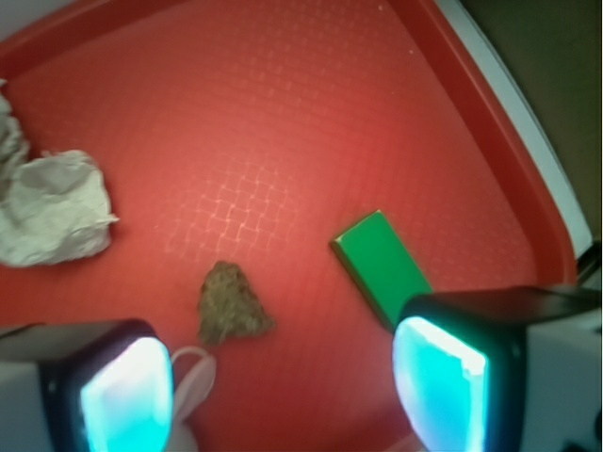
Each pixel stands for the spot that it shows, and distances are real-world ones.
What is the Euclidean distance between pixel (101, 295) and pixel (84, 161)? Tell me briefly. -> About 6.6cm apart.
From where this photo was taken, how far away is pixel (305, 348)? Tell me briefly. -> About 16.1cm from the camera.
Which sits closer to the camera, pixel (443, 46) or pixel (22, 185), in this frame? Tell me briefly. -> Pixel (22, 185), it seems.
